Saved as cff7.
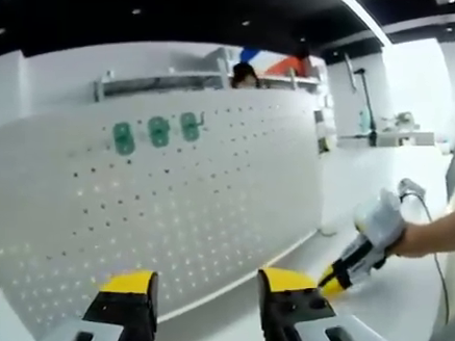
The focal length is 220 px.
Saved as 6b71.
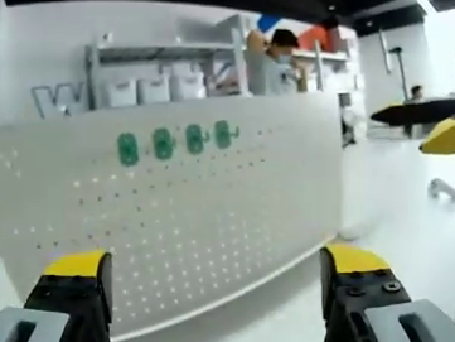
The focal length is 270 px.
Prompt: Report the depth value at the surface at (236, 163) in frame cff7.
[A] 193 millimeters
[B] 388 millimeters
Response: [B]

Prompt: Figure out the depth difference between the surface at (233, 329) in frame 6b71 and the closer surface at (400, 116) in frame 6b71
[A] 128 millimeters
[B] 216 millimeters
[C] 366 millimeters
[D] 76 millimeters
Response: [A]

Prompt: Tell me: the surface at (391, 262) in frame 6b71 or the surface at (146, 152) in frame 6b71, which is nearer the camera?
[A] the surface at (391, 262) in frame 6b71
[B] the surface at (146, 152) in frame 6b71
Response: [B]

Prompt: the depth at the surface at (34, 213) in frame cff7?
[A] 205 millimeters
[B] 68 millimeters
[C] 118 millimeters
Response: [A]

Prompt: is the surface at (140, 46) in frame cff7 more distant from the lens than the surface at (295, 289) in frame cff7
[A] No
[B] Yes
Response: [B]

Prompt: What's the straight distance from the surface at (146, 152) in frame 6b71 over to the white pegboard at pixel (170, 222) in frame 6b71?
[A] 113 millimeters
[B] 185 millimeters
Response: [A]

